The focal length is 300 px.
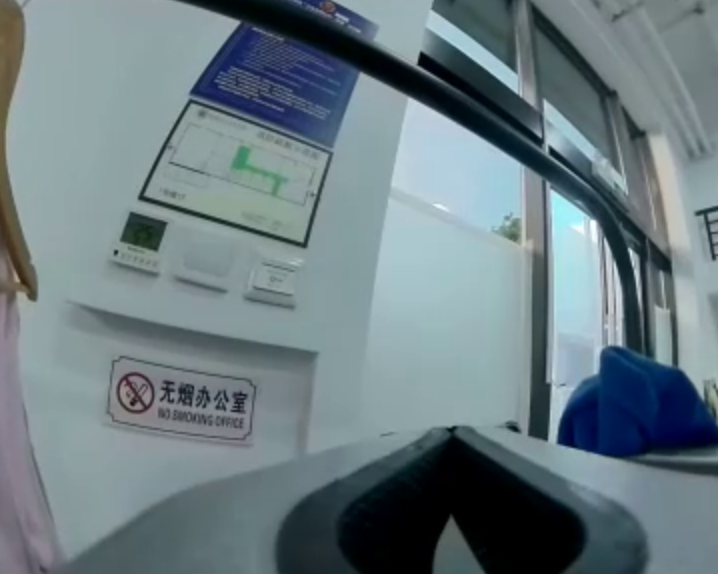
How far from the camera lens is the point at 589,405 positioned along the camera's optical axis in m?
0.113

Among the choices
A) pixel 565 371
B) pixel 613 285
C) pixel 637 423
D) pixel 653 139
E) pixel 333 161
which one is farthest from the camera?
pixel 653 139

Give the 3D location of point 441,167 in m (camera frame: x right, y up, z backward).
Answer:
(0.323, 0.507, -1.179)

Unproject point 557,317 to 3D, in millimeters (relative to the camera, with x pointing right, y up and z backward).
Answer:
(978, -158, -1288)

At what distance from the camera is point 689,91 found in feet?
6.943

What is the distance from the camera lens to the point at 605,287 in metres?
1.517

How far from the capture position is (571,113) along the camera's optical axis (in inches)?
76.82

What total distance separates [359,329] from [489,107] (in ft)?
4.379

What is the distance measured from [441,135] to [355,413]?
1.173 metres

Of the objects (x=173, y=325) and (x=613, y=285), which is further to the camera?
(x=613, y=285)

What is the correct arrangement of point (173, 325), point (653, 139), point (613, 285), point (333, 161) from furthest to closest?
1. point (653, 139)
2. point (613, 285)
3. point (333, 161)
4. point (173, 325)

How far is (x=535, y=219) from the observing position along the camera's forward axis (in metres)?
1.304

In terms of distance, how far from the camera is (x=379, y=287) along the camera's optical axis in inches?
37.98

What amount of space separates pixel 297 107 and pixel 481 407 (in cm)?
110.6

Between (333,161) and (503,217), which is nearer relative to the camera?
(333,161)

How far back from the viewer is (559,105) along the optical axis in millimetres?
1878

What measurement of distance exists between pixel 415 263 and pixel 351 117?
0.548 metres

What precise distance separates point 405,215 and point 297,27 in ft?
2.985

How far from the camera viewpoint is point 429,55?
3.600 feet

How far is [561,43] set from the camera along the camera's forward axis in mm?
2093

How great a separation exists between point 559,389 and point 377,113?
143.2cm

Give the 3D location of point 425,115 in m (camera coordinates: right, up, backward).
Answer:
(0.251, 0.752, -1.190)

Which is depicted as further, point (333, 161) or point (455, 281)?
point (455, 281)
